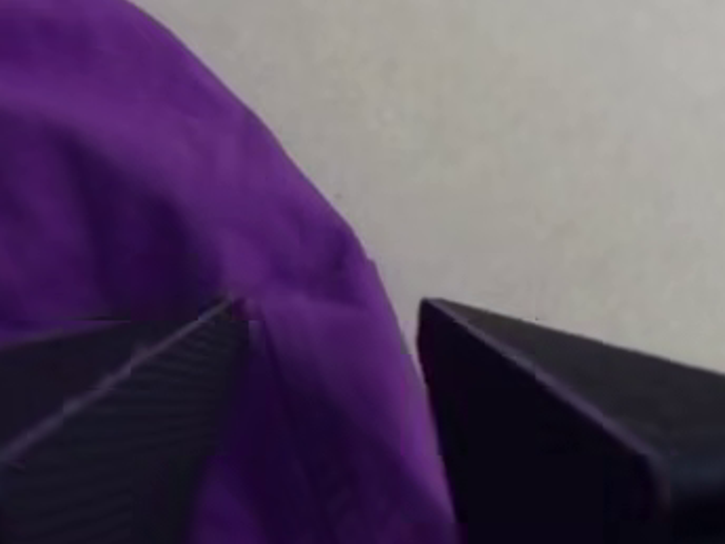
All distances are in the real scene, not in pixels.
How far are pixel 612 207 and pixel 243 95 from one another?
0.087 metres

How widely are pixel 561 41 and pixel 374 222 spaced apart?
0.227 feet

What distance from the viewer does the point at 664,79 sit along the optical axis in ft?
0.555

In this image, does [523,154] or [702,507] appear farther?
[523,154]

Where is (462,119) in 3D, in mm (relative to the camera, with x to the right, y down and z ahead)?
(23, -34, 161)

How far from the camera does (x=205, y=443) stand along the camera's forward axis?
10.1 cm

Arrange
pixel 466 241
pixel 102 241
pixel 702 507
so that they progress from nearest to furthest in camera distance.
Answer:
pixel 702 507 < pixel 102 241 < pixel 466 241

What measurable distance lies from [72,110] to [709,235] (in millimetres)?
139

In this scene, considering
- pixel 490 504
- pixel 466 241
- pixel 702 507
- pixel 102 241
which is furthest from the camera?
pixel 466 241

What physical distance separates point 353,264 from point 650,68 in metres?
0.099

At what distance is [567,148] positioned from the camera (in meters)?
0.160

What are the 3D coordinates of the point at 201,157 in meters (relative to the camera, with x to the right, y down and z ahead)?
(-0.028, -0.020, 0.124)

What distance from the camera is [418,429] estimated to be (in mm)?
117

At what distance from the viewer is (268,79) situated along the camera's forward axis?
0.160m

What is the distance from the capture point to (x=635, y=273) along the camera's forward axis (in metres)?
0.152

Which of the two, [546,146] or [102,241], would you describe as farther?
[546,146]

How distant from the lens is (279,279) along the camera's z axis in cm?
12.3

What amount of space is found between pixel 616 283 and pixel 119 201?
0.337 ft

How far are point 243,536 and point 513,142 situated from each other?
10.1 cm

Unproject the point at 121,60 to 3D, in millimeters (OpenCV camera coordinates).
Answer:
(-45, -38, 124)

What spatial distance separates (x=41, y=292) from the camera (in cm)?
11.5

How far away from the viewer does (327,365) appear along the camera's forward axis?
0.118 m

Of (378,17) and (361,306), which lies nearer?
(361,306)
